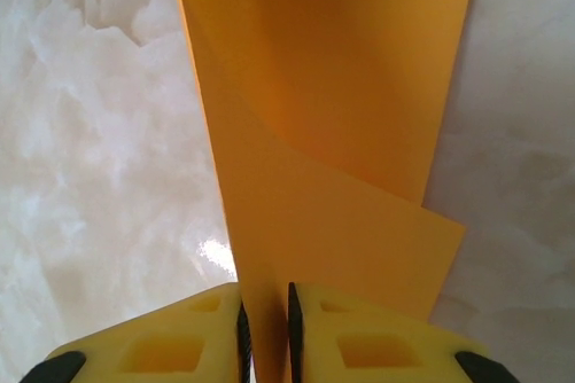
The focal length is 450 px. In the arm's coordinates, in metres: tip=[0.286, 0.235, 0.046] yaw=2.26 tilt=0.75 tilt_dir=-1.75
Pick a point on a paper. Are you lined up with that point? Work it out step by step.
Paper: pixel (326, 83)
Where the gripper would land if lowered straight down: (271, 304)
Gap right in the image ≈ -0.001 m
Gap up in the image ≈ 0.052 m
Image right, in the arm's axes = (cos(yaw), sin(yaw)) = (cos(2.26), sin(2.26)) = (-0.636, 0.772)
Image up, in the arm's axes = (-sin(yaw), cos(yaw)) = (-0.772, -0.636)
Move = gap right * image right + gap up * image up = -0.001 * (-0.636, 0.772) + 0.052 * (-0.772, -0.636) = (-0.040, -0.034) m
New position = tip + move = (0.286, 0.235) + (-0.040, -0.034) = (0.246, 0.201) m
Distance to move = sqrt((-0.040)^2 + (-0.034)^2) = 0.052 m
Lined up (within 0.02 m)? 0.052 >= 0.02, so no
